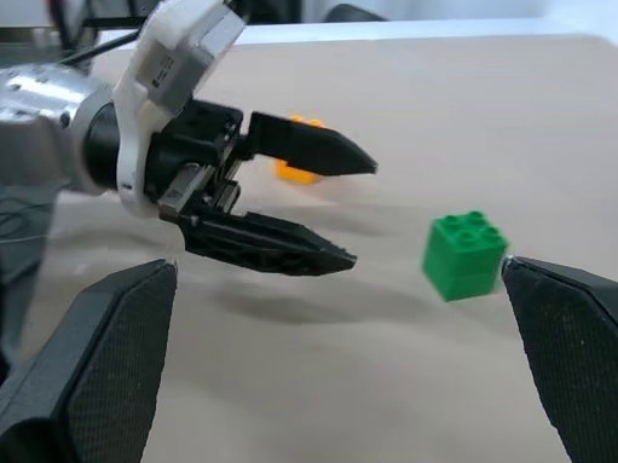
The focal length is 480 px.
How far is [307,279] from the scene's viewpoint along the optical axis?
0.883 feet

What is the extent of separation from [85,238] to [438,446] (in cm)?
23.4

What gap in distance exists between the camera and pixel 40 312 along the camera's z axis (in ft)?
0.823

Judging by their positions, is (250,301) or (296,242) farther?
(250,301)

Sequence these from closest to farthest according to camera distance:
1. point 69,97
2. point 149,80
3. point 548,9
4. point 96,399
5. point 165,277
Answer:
point 96,399
point 165,277
point 149,80
point 69,97
point 548,9

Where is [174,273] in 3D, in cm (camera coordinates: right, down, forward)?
(-2.8, 0.9, 9.9)

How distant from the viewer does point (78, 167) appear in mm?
236

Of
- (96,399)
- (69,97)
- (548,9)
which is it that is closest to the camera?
(96,399)

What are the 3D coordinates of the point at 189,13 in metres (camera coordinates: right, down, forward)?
(-0.045, -0.081, 0.175)

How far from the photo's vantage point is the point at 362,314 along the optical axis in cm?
25.1

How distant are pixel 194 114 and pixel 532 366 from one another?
19.4cm

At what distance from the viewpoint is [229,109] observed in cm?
24.5

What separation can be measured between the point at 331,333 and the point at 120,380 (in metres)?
0.176

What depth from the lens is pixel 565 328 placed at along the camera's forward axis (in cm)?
8.1

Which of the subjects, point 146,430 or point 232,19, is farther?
point 232,19

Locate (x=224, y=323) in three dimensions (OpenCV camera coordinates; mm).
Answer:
(-43, 47, 242)

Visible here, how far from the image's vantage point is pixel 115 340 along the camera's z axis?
0.227ft

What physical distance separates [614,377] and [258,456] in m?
0.150

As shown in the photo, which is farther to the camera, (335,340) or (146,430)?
(335,340)

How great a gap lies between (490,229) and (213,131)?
0.500 ft

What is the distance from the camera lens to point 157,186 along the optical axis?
0.740 feet

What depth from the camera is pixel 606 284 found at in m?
0.079

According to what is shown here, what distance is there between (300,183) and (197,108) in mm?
127
